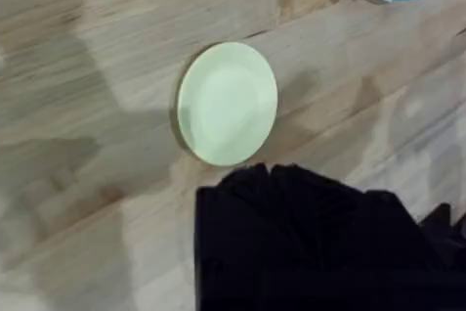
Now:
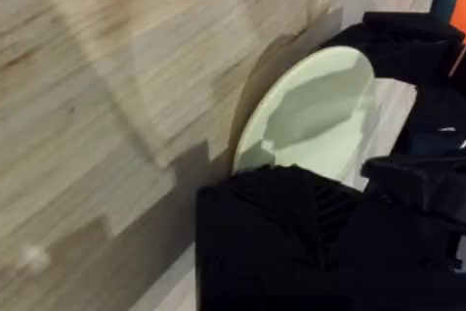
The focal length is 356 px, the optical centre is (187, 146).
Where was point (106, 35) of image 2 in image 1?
[107, 16]
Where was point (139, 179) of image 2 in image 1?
[124, 86]
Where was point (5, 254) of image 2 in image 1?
[59, 92]
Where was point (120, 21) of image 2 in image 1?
[113, 11]
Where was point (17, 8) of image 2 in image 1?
[70, 3]
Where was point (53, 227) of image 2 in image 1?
[79, 90]
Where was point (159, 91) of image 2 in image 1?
[136, 45]
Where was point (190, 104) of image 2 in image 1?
[158, 57]
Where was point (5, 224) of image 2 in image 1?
[60, 80]
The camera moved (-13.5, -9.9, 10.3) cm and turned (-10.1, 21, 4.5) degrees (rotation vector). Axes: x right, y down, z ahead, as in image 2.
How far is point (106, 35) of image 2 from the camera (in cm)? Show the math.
Same point in image 1: (107, 16)
Lens distortion: small
Corrected for the turn = (107, 16) rotated by (10.1, -21, -4.5) degrees = (-84, -80)
Shift in x = -84 - 106 = -190 px
Pixels from centre = -84 - 187 = -271 px
Depth = (focal length · move right - pixels from centre · move ahead) / shift = (356 · (-13.5) - (-271) · 10.3) / (-190) = (-4806 - (-2791.3)) / (-190) = -2014.7 / (-190) = 10.6 cm
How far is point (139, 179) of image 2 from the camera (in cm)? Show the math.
Same point in image 1: (124, 86)
Lens distortion: small
Corrected for the turn = (124, 86) rotated by (10.1, -21, -4.5) degrees = (-44, 15)
Shift in x = -44 - 139 = -183 px
Pixels from centre = -44 - 187 = -231 px
Depth = (focal length · move right - pixels from centre · move ahead) / shift = (356 · (-13.5) - (-231) · 10.3) / (-183) = (-4806 - (-2379.3)) / (-183) = -2426.7 / (-183) = 13.3 cm
